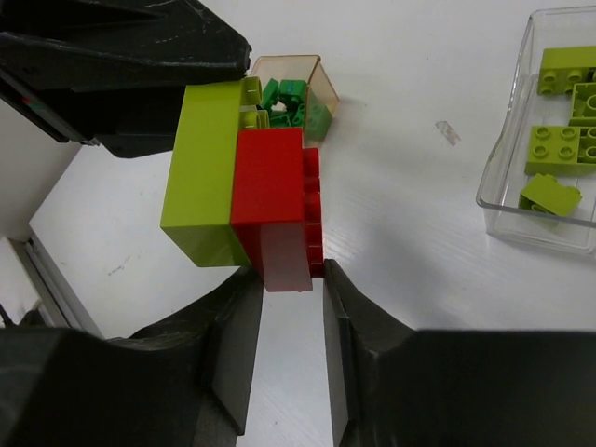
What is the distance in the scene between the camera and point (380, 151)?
0.357 meters

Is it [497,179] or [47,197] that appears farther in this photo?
[47,197]

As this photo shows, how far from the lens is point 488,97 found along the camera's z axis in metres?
0.327

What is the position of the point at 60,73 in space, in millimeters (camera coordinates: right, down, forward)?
(-82, -49, 121)

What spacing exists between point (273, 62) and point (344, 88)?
0.083m

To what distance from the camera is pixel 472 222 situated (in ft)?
0.968

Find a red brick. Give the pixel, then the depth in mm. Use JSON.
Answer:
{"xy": [271, 191], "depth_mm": 99}

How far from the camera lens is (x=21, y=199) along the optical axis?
60.2 cm

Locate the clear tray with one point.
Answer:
[503, 199]

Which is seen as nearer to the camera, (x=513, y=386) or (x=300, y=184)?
(x=513, y=386)

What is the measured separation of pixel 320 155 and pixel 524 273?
0.217 metres

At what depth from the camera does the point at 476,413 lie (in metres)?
0.029

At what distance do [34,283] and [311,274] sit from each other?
1.846ft

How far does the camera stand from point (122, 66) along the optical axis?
0.385ft

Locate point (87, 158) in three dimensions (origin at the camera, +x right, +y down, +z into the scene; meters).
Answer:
(-0.365, -0.103, 0.603)

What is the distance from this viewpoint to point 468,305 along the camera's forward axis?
0.275m

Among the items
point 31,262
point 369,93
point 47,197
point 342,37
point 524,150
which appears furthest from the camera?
point 47,197

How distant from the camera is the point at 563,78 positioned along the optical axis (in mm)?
280

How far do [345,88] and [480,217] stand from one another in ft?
0.681
